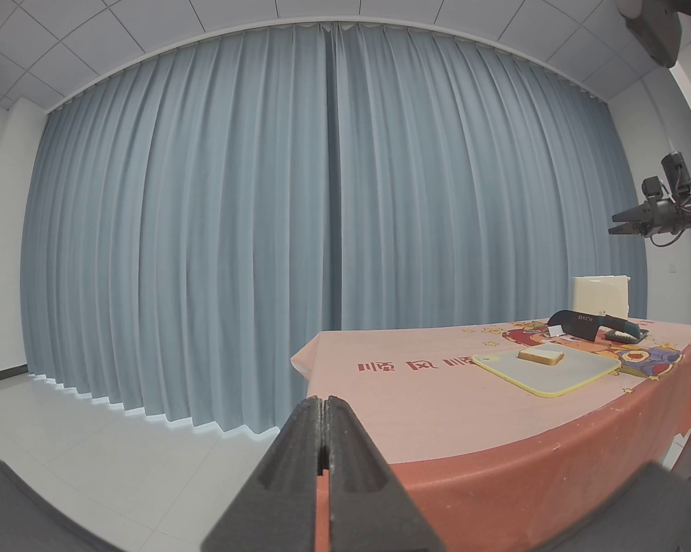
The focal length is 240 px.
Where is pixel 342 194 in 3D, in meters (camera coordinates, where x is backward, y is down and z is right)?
(-1.178, -0.418, -0.011)

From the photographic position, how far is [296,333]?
117.2cm

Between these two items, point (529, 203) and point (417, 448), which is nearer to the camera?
point (417, 448)

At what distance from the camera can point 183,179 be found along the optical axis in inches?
45.42

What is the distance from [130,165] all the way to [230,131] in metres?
0.77

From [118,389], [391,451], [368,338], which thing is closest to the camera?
[391,451]

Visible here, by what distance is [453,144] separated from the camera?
127.1 cm

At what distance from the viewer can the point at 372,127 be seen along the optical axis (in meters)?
1.21

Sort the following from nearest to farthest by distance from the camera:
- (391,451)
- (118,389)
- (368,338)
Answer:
(391,451), (368,338), (118,389)

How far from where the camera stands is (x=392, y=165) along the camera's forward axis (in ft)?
4.09

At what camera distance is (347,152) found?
3.916ft

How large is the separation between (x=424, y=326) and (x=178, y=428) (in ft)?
5.16

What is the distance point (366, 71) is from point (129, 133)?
5.427 feet

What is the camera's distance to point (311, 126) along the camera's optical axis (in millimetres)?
1199

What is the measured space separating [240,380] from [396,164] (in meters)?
1.50

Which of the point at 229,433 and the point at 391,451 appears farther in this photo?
the point at 229,433

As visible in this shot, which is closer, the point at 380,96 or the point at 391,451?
the point at 391,451

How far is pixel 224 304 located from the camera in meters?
1.17

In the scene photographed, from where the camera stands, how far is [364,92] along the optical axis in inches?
48.61

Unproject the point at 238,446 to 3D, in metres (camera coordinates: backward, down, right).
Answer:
(-1.019, 0.932, -0.554)

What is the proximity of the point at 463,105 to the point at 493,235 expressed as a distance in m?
0.88

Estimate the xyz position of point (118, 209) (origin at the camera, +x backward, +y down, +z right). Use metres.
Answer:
(-1.093, -0.455, -1.460)

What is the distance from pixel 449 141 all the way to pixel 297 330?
4.576 ft
